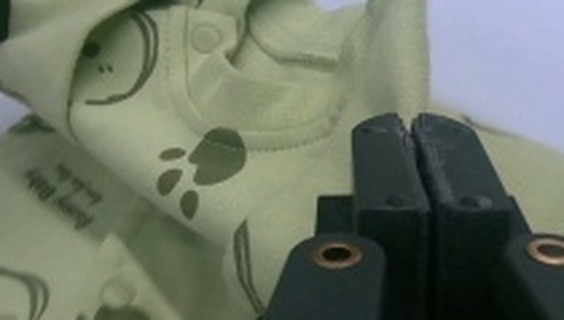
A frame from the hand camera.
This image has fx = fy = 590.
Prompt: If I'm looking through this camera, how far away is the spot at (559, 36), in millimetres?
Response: About 263 millimetres

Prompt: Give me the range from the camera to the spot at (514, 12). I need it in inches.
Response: About 11.1 inches

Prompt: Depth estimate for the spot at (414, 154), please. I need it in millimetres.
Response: About 101 millimetres

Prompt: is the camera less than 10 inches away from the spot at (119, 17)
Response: Yes

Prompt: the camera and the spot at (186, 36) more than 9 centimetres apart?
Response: Yes

